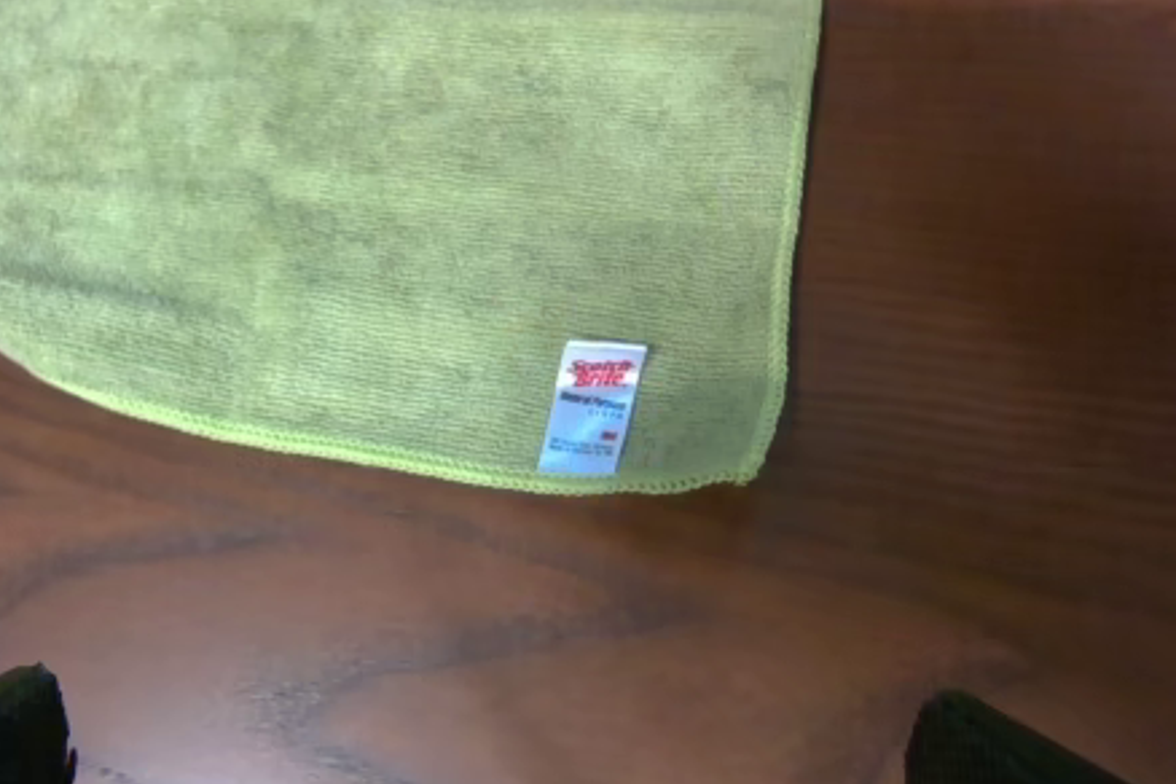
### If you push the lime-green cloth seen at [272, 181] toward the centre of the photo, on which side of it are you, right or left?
Left.

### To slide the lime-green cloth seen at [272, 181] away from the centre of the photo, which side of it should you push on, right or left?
Right.

